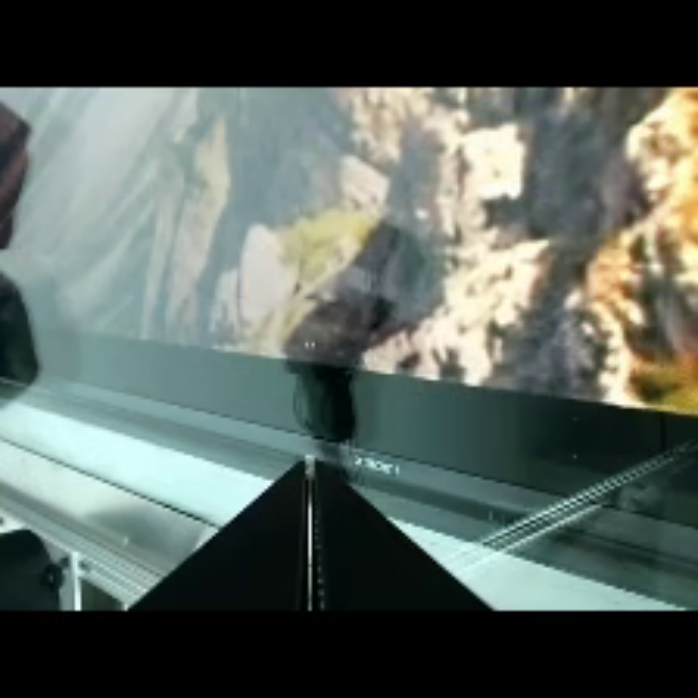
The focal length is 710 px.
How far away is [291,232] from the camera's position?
0.423 meters

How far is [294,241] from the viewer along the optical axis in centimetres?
42.1

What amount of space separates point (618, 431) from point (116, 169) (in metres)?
0.415

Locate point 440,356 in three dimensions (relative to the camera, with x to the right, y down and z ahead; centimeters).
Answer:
(6.9, -1.6, 35.7)

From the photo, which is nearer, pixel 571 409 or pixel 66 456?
pixel 571 409

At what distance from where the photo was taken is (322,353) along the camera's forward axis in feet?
1.358

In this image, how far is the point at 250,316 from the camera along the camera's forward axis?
45.6cm

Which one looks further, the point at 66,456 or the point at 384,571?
the point at 66,456

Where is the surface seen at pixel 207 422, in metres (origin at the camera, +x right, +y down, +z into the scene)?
(-0.066, 0.024, 0.495)

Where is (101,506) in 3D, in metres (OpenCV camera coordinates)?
(-0.163, 0.096, 0.578)

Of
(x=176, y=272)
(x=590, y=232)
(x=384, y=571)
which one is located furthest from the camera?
(x=176, y=272)

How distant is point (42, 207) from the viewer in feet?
2.101

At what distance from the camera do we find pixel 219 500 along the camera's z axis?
465mm

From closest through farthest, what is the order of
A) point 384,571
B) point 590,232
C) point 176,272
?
point 384,571
point 590,232
point 176,272

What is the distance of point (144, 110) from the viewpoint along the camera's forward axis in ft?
1.688

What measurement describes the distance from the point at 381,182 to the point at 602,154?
115mm

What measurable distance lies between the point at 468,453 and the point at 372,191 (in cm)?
14.5

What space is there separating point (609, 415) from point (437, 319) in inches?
3.72

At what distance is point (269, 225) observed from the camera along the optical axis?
43.5cm

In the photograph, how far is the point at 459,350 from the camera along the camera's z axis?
34.9 centimetres

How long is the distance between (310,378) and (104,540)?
26.0 centimetres

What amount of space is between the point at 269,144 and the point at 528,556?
0.274 metres
